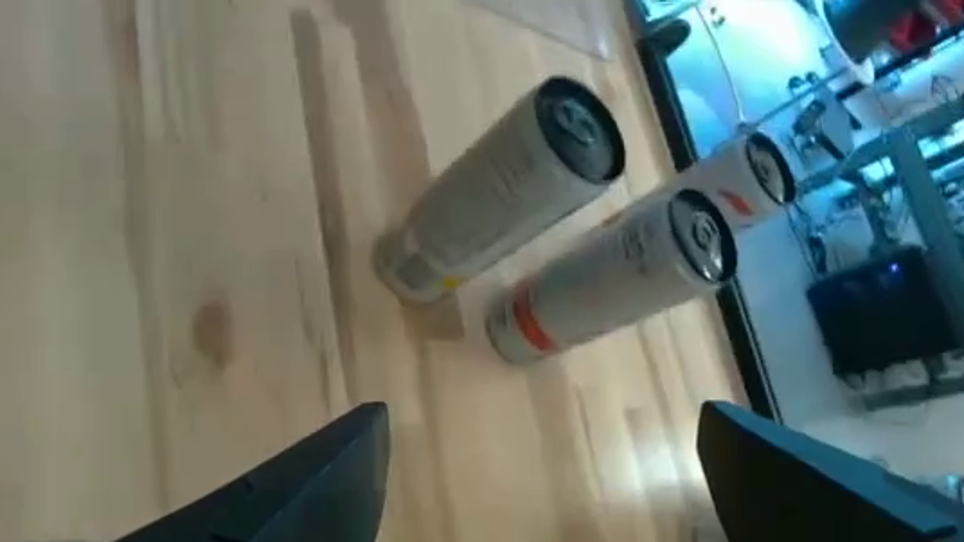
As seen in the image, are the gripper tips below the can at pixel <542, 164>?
Yes.
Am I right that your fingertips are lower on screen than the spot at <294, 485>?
No.
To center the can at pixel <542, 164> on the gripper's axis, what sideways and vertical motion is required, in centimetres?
Right by 0.8 centimetres / up by 3.2 centimetres.
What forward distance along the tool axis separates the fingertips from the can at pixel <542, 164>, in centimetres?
16.3 centimetres.
